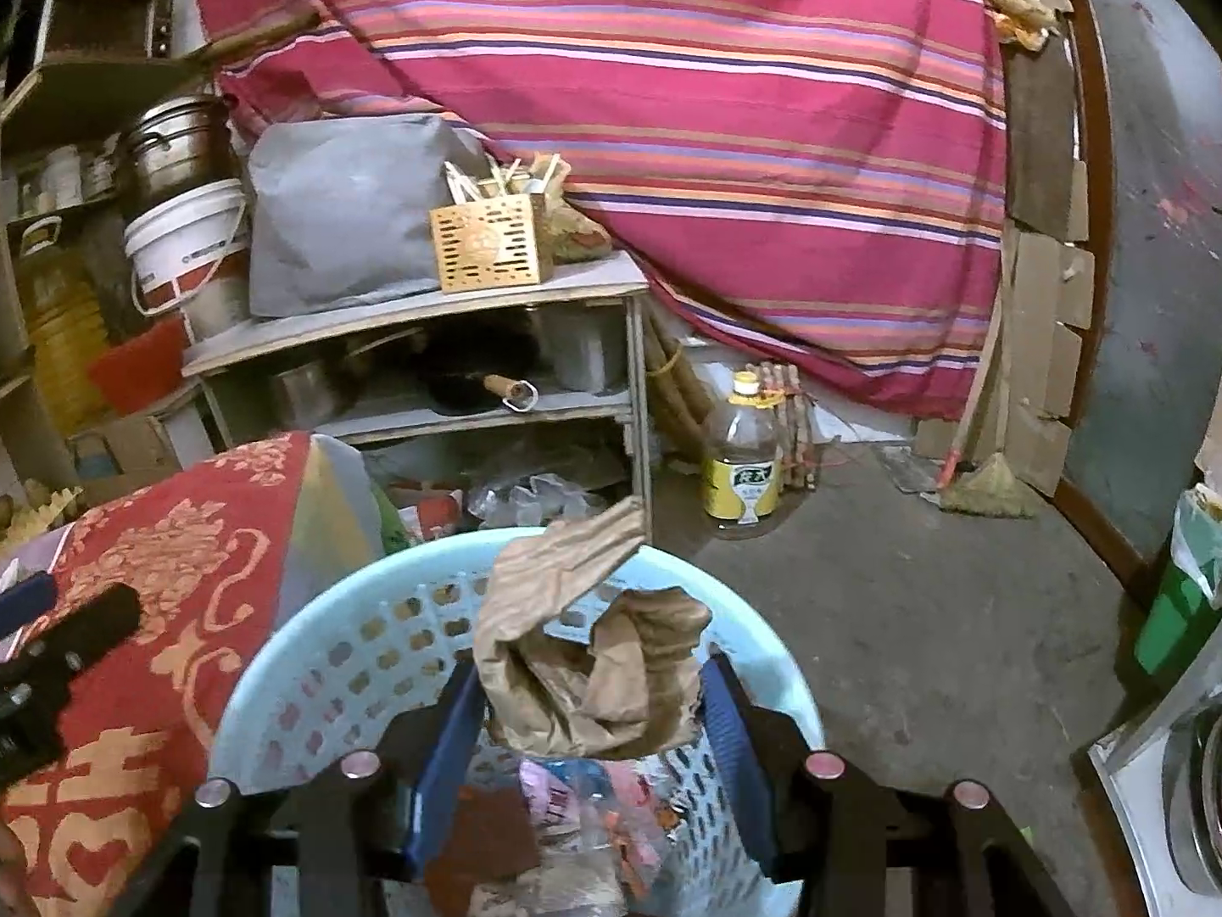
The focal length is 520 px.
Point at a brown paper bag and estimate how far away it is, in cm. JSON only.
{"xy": [618, 696], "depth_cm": 10.5}
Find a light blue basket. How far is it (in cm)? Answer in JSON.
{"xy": [373, 651], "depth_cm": 26.6}
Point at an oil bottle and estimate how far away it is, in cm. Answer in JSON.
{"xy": [740, 474], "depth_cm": 96.7}
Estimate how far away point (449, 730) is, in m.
0.089
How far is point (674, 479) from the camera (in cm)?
122.6
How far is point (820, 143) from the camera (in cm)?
76.2
